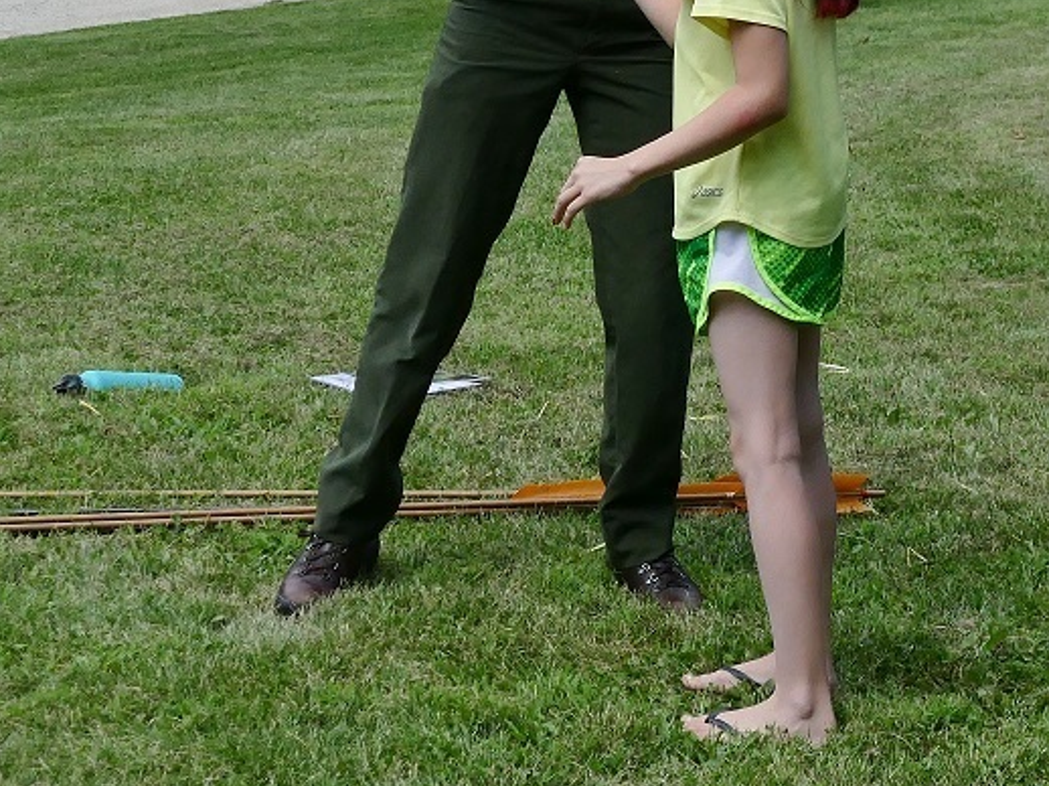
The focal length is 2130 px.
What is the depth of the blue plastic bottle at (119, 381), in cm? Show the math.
Edge pixels: (55, 383), (183, 380)
Physical size ≈ 31.9 cm
Apparent size = √((183 − 55)² + (383 − 380)²) = 128 px
Depth = focal length × physical size / apparent size = 2130 × 31.9 / 128 = 530.8 cm
